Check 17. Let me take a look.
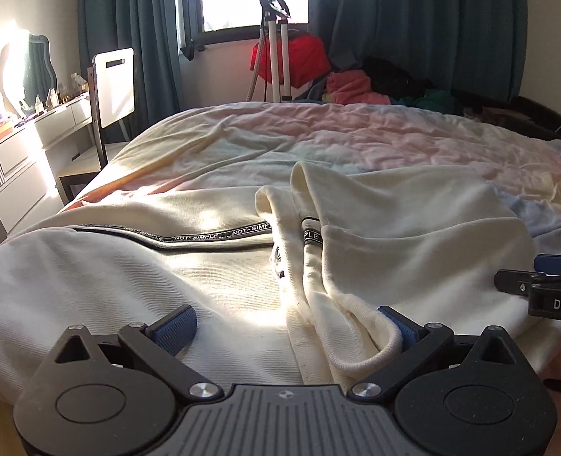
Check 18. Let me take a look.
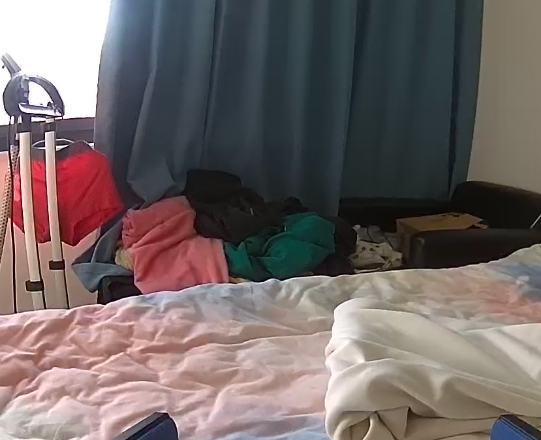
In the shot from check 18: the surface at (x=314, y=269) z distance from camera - 1401 mm
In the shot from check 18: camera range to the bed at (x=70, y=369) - 569 mm
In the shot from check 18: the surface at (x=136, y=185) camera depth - 1656 mm
